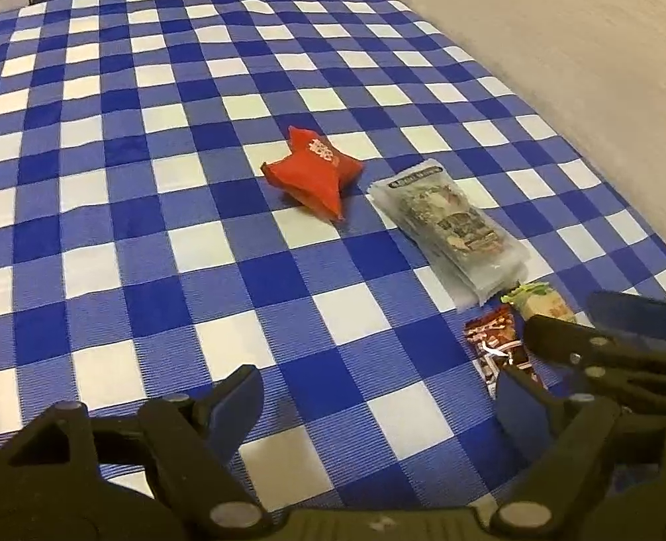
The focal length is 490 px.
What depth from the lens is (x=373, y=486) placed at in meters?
0.17

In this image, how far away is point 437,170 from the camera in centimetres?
26.4

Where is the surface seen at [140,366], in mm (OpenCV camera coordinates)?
(-78, 39, 186)

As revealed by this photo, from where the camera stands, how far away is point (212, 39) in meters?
0.36

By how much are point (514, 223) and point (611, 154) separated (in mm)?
130

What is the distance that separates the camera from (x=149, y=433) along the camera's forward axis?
8.5 cm

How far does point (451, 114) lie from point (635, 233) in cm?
16.2

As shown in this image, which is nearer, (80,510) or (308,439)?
(80,510)

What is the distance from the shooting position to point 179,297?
0.689ft

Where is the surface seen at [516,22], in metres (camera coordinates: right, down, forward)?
(0.157, -0.218, 0.372)

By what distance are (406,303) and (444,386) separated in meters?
0.04

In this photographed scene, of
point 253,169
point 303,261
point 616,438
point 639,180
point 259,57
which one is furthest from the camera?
point 259,57

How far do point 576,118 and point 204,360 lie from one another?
33.3cm

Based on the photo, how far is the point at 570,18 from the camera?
323mm

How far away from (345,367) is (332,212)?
78 millimetres

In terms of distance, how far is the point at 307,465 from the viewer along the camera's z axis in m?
0.17

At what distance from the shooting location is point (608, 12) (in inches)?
11.47

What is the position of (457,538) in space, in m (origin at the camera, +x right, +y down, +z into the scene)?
(0.015, 0.035, 0.056)

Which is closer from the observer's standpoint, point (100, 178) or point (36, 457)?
point (36, 457)

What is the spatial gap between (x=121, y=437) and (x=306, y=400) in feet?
0.36

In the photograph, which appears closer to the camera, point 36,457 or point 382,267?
point 36,457

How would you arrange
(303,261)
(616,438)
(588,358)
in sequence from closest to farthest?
1. (616,438)
2. (588,358)
3. (303,261)

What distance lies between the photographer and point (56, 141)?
0.848ft
